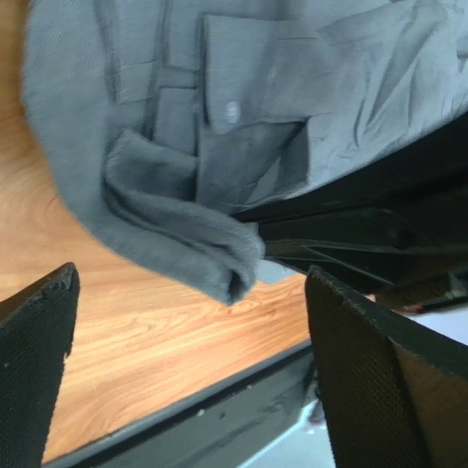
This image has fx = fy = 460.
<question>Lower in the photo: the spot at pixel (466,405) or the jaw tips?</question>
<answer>the spot at pixel (466,405)</answer>
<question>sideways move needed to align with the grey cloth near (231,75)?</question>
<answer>2.0 centimeters right</answer>
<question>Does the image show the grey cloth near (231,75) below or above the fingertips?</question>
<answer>above</answer>
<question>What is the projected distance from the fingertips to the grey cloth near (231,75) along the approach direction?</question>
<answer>12.6 centimeters</answer>
